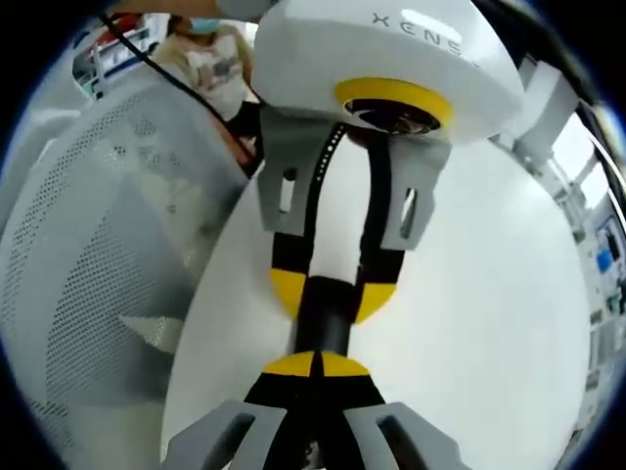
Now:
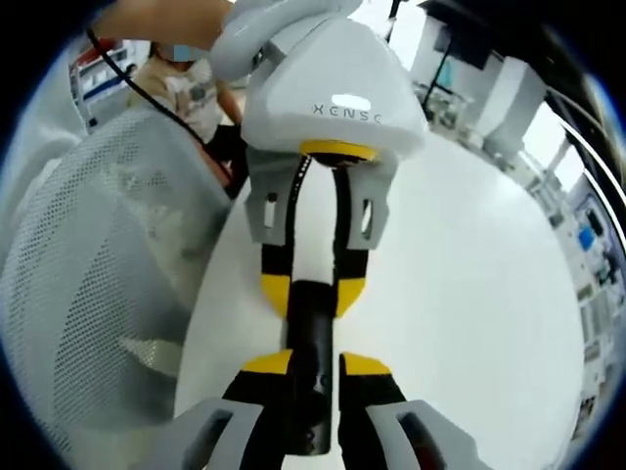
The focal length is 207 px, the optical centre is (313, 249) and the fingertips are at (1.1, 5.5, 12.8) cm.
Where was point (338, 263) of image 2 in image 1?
[366, 263]
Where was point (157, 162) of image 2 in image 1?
[164, 133]
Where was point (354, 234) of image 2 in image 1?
[390, 230]
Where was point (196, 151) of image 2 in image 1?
[211, 125]
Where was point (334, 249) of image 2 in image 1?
[361, 245]
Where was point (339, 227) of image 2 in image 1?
[370, 221]
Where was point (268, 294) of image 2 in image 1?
[276, 295]
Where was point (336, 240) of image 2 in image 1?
[365, 235]
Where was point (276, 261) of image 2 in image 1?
[290, 256]
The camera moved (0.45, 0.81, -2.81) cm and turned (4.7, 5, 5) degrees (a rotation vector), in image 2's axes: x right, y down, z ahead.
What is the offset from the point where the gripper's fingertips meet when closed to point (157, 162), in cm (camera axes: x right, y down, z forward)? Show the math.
Same point in image 1: (164, 133)
Lens distortion: too large to triangulate
Depth by eye ≈ 13.9 cm
Right of the camera ≈ -14.5 cm
Down from the camera ≈ -8.2 cm
Offset = (right, down, depth) - fingertips = (-14.5, -8.2, 13.9) - (1.1, 5.5, 12.8) = (-15.6, -13.7, 1.1) cm
Would closing now pinch that exact spot? no
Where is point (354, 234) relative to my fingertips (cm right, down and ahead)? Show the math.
Same point in image 1: (390, 230)
Lens distortion: too large to triangulate
Depth by eye ≈ 13.6 cm
Right of the camera = (x - centre x) · depth / focal length = (354 - 313) · 13.6 / 207 = 2.7 cm
Down from the camera = (y - centre y) · depth / focal length = (234 - 249) · 13.6 / 207 = -1.0 cm
Offset = (right, down, depth) - fingertips = (2.7, -1.0, 13.6) - (1.1, 5.5, 12.8) = (1.6, -6.5, 0.8) cm
Would closing now pinch that exact spot? no
